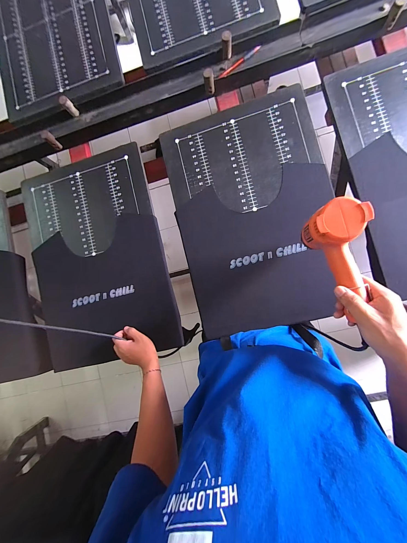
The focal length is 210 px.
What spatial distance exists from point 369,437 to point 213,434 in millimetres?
170

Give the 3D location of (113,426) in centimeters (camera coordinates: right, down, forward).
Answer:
(-70.3, 121.4, 165.5)

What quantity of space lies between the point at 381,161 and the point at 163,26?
72.9 cm

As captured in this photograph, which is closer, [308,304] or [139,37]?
[308,304]

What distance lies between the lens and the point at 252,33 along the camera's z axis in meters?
0.590

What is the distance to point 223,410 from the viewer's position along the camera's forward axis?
283 mm

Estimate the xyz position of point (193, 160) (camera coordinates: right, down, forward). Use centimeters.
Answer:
(-2.8, -31.3, 59.4)

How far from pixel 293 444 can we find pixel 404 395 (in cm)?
17.8

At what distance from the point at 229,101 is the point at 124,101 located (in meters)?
0.309

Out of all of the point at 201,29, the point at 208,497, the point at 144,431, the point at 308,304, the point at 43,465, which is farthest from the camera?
the point at 43,465

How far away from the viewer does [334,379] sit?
1.155 feet

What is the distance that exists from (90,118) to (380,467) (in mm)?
937

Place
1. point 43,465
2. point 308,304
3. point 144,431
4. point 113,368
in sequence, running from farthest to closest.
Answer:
point 113,368
point 43,465
point 308,304
point 144,431

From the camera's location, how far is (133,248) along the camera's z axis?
0.608 m

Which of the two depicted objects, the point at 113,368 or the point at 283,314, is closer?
the point at 283,314

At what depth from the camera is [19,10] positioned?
0.709 metres

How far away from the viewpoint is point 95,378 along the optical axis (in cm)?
172.9

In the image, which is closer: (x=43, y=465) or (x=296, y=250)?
(x=296, y=250)

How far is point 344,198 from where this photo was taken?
0.292 meters

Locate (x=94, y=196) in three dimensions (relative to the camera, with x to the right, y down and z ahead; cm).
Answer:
(-33.2, -22.9, 64.3)

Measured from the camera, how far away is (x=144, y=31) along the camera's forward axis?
24.74 inches

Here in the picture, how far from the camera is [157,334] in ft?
1.875

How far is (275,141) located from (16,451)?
2380mm
